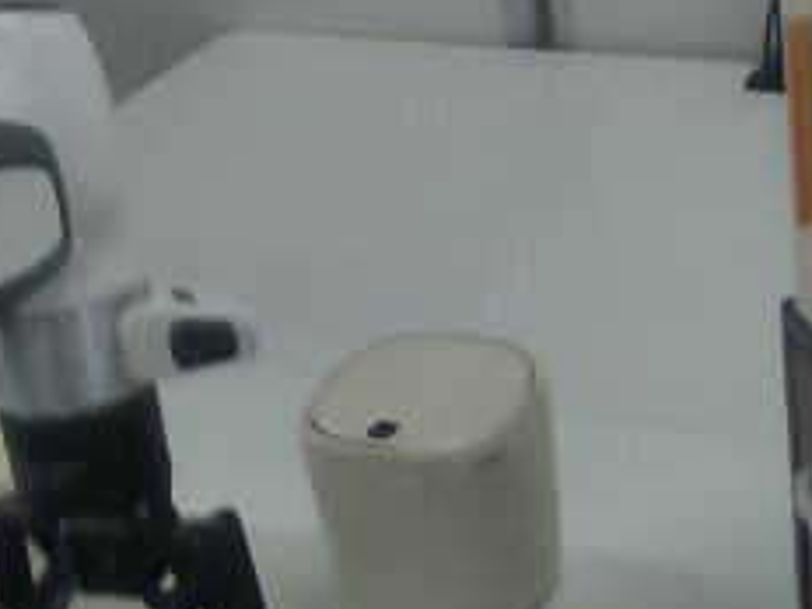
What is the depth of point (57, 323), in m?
0.939
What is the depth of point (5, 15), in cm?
89.6
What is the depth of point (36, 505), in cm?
98.6
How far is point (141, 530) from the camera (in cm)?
99.8
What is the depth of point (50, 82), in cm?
90.9
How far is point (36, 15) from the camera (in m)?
0.904
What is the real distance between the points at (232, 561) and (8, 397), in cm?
12.9
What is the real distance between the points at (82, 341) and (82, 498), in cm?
7.7
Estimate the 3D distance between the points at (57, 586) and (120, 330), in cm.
14.6
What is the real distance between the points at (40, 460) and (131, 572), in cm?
7.0
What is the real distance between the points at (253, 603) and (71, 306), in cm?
16.9
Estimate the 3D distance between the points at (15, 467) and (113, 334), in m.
0.085
